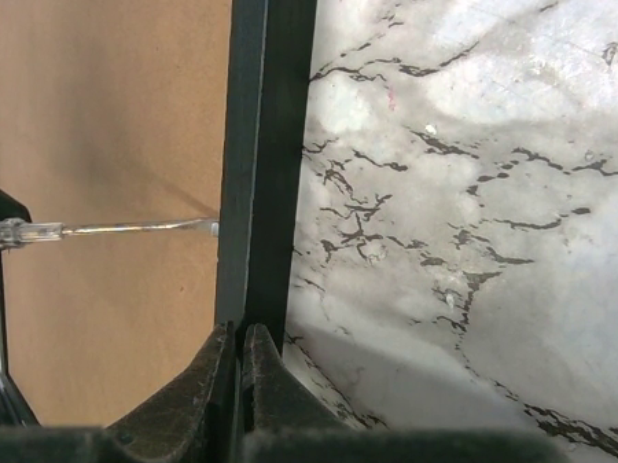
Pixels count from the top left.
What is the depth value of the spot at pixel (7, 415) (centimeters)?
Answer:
50
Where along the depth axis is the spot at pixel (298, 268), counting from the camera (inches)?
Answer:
6
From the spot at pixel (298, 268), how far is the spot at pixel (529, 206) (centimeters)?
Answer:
7
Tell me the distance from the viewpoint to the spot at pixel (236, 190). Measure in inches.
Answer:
6
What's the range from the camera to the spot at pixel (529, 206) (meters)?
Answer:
0.10
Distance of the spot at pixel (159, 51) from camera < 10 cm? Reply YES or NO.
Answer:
NO
